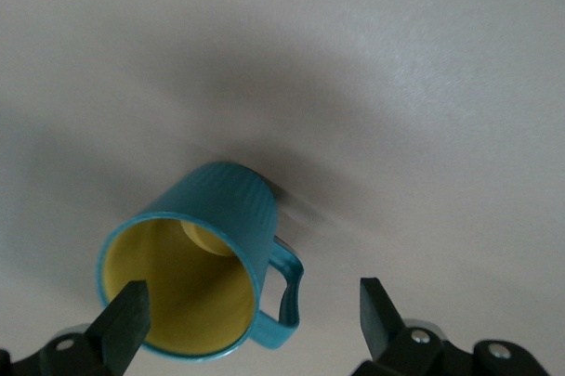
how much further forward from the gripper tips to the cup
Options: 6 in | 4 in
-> 4 in
